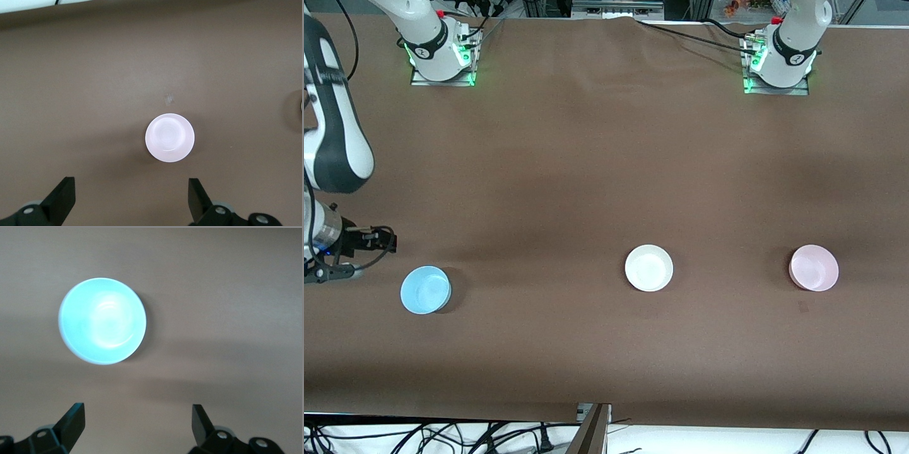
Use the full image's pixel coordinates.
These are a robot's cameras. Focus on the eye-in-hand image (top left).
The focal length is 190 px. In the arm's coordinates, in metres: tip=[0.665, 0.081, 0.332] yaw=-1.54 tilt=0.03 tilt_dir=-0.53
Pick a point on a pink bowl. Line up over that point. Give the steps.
Pink bowl: at (170, 138)
Where the gripper would land: (138, 124)
Gap right in the picture ≈ 0.083 m
Gap up in the picture ≈ -0.038 m
Picture right, in the arm's axes = (cos(yaw), sin(yaw)) = (cos(-1.54), sin(-1.54)) = (0.031, -1.000)
Picture up, in the arm's axes = (-sin(yaw), cos(yaw)) = (1.000, 0.031)
Move = gap right × picture right + gap up × picture up = 0.083 × (0.031, -1.000) + (-0.038) × (1.000, 0.031) = (-0.035, -0.084) m
Goal = tip + move = (0.665, 0.081) + (-0.035, -0.084) = (0.630, -0.003) m
Distance to move = √((-0.035)² + (-0.084)²) = 0.091 m
Already lined up (within 0.02 m)? 0.091 ≥ 0.02, so no
